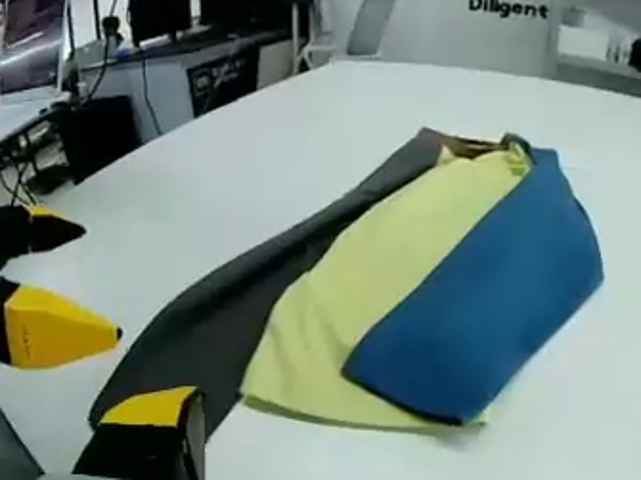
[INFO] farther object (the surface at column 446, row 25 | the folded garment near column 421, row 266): The surface at column 446, row 25.
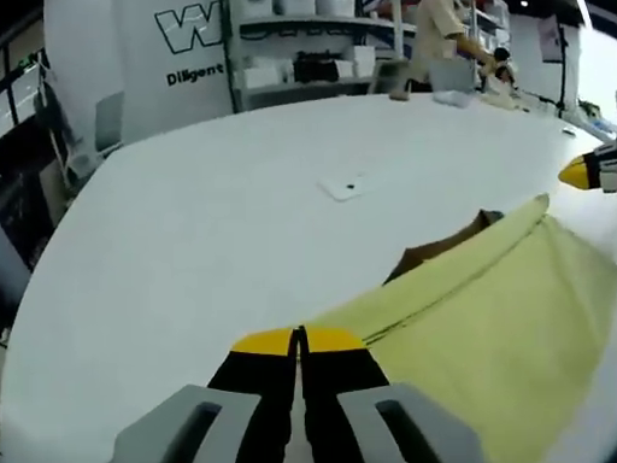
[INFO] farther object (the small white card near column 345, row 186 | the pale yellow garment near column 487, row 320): The small white card.
